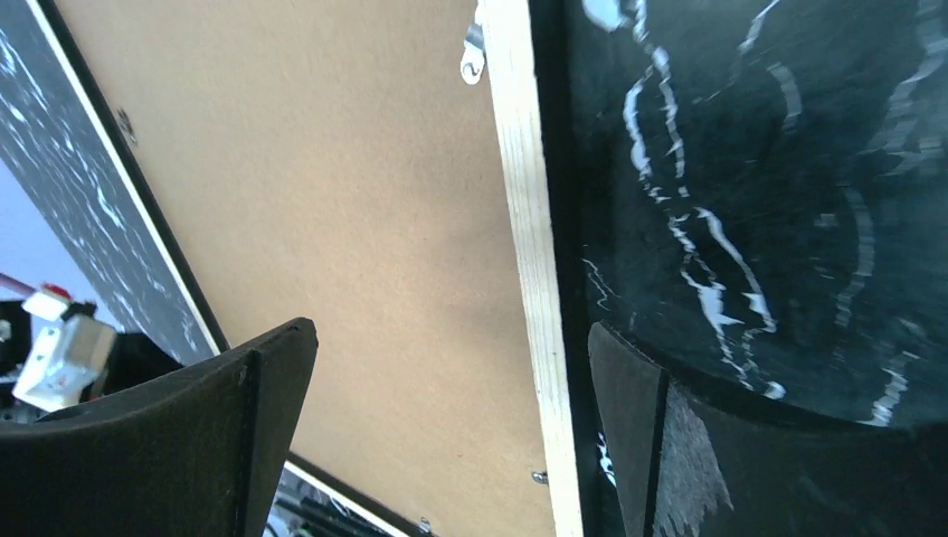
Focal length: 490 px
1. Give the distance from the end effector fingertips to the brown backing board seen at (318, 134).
11.7 cm.
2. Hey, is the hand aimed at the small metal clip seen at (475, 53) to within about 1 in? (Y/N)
N.
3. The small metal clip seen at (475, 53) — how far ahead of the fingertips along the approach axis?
6.7 cm.
